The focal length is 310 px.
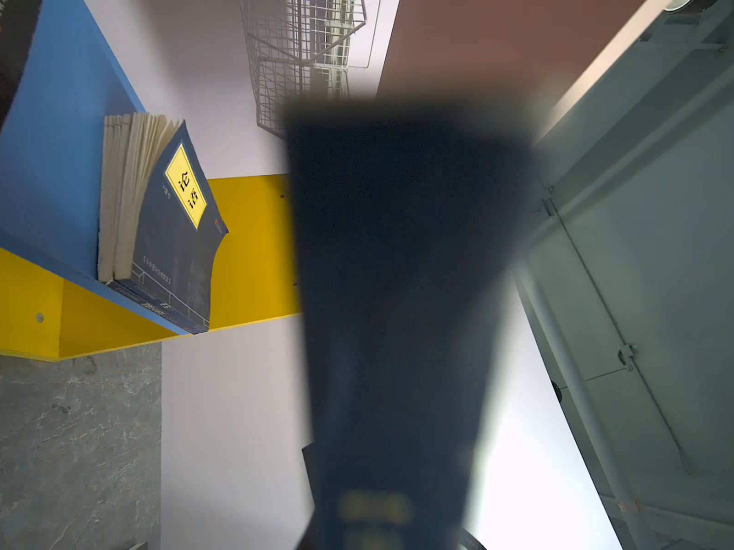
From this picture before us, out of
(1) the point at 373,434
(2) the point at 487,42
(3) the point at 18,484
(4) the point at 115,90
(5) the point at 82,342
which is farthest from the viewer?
(5) the point at 82,342

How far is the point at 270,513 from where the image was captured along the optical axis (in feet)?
2.015

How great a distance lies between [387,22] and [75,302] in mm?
508

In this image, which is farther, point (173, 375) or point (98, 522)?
point (173, 375)

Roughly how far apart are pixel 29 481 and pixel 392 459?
0.412 m

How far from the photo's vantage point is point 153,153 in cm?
23.4

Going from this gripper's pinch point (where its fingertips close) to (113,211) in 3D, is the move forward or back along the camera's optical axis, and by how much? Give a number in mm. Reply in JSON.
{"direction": "forward", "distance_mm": 119}

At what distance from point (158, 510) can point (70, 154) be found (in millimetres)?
583

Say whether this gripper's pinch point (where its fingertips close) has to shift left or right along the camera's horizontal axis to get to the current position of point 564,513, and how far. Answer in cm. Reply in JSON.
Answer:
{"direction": "right", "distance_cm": 46.9}

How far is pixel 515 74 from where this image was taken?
0.166 meters

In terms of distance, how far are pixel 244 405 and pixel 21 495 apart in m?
0.389

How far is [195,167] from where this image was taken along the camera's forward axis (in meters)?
0.289

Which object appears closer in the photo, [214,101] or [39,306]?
[39,306]

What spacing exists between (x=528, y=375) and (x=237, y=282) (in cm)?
80.1

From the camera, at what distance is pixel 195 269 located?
0.327m

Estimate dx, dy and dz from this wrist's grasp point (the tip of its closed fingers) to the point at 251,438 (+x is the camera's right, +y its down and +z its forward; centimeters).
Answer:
(-24.0, 26.9, 55.3)

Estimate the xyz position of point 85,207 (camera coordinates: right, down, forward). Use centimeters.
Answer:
(-18.2, -4.1, 19.9)

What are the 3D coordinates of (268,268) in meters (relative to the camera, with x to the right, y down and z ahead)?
(-0.129, -0.008, 0.409)

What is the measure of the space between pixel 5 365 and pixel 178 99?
38.9 cm

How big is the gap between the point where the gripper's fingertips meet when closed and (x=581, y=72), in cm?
16.7

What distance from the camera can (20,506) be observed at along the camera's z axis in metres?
0.283

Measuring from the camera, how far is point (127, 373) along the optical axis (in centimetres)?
49.1

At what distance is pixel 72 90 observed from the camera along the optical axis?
20.2 centimetres

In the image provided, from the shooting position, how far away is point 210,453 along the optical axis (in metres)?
0.618

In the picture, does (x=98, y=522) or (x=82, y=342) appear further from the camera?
(x=98, y=522)

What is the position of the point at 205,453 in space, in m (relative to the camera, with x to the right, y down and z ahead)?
(-0.319, 0.328, 0.615)

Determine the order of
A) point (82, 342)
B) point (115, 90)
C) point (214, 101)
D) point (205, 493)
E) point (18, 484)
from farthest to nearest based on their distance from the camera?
point (205, 493)
point (214, 101)
point (82, 342)
point (18, 484)
point (115, 90)
